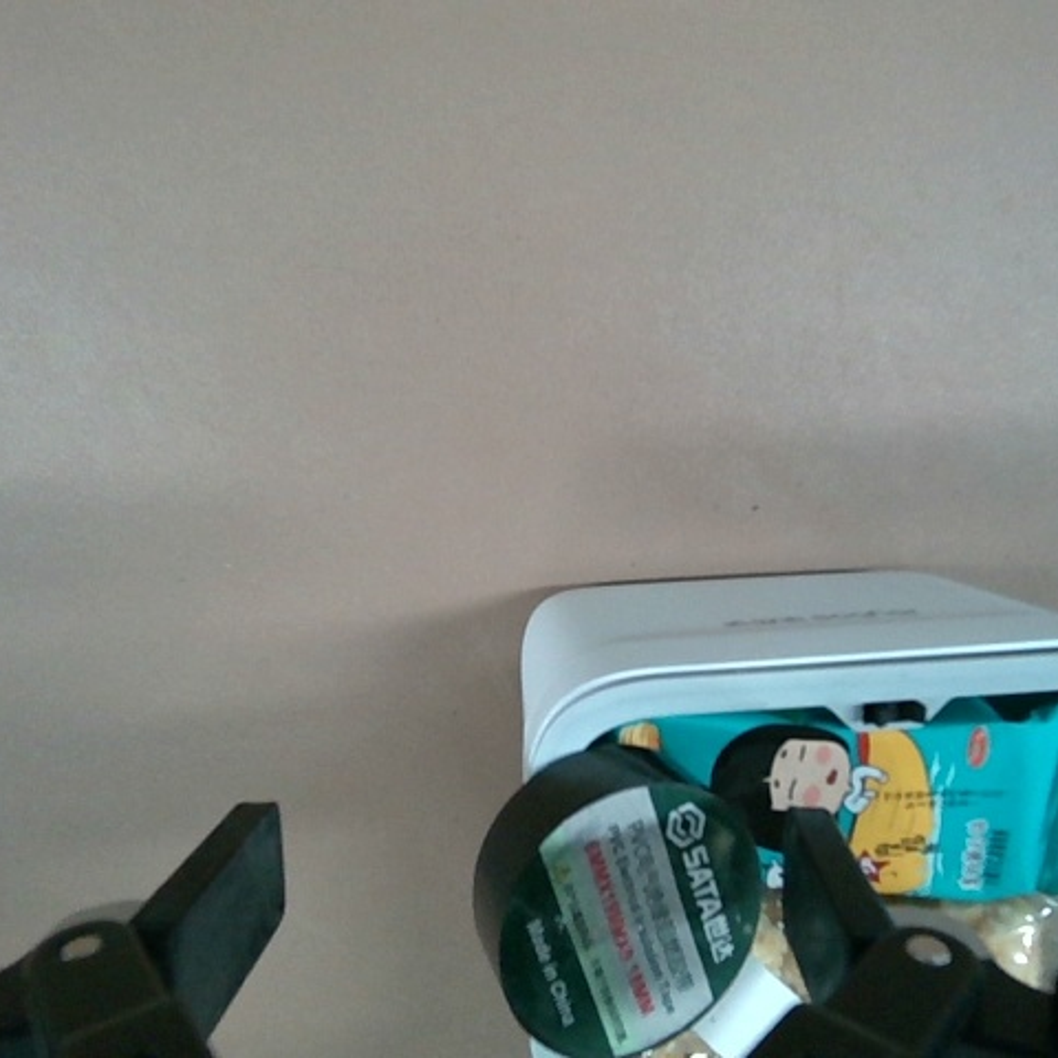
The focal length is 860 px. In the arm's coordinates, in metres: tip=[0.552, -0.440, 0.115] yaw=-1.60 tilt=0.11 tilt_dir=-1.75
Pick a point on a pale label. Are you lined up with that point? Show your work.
Pale label: pixel (624, 893)
Spot straight below the gripper: (532, 861)
Gap right in the picture ≈ 0.015 m
Gap up in the picture ≈ 0.003 m
Picture right, in the arm's axes = (cos(yaw), sin(yaw)) = (cos(-1.60), sin(-1.60)) = (-0.029, -1.000)
Picture up, in the arm's axes = (-sin(yaw), cos(yaw)) = (1.000, -0.029)
Move = gap right × picture right + gap up × picture up = 0.015 × (-0.029, -1.000) + 0.003 × (1.000, -0.029) = (0.003, -0.015) m
Goal = tip + move = (0.552, -0.440) + (0.003, -0.015) = (0.555, -0.455) m
Distance to move = √(0.003² + (-0.015)²) = 0.015 m
Lined up (within 0.02 m)? 0.015 < 0.02, so yes
